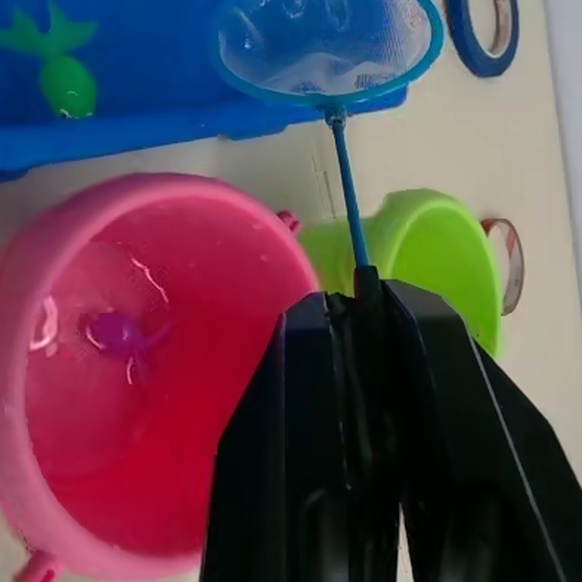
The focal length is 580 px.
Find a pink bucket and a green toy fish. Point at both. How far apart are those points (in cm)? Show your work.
Pink bucket: pixel (93, 443), depth ≈ 22.1 cm
Green toy fish: pixel (67, 83), depth ≈ 21.5 cm
Difference across the image ≈ 13.6 cm
Depth difference = 22.1 − 21.5 = 0.6 cm
Total distance = √(difference across the image² + depth difference²) = √(13.6² + 0.6²) = 13.6 cm
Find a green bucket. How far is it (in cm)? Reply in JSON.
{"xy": [451, 266], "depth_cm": 28.4}
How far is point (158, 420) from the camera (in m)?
0.231
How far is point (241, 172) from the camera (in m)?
0.293
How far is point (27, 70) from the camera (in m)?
0.208
